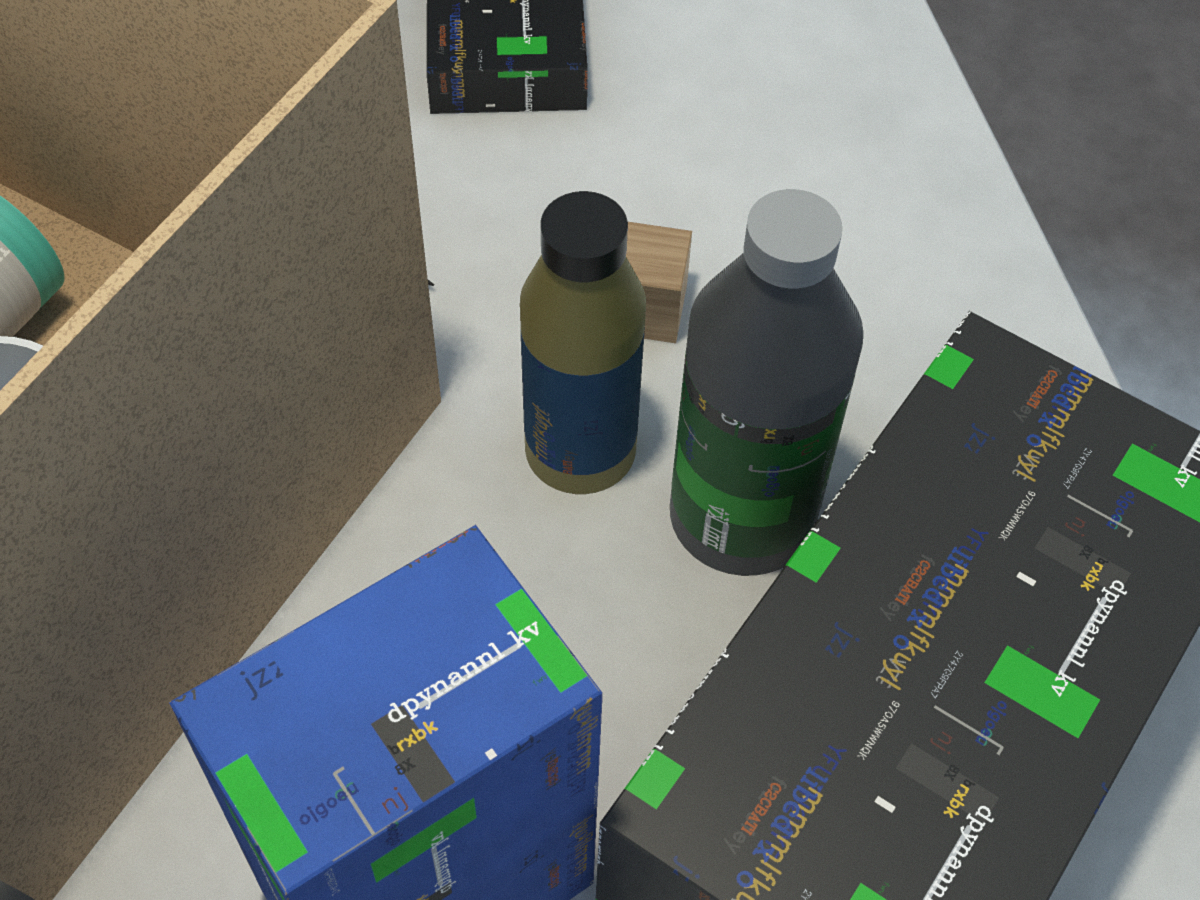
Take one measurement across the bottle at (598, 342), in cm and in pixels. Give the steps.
Physical size ≈ 4.5 cm
Edge pixels: (521, 342), (643, 342)
Size in the image = 643 - 521 = 122 px
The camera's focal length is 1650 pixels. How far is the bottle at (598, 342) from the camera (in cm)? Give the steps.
Distance from the camera = focal length · physical size / size in the image = 1650 · 4.5 / 122 = 60.9 cm
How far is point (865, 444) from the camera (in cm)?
68.6
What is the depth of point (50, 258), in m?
0.678
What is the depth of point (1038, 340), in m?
0.717
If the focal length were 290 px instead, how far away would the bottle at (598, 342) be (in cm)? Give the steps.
Distance from the camera = focal length · physical size / size in the image = 290 · 4.5 / 122 = 10.7 cm
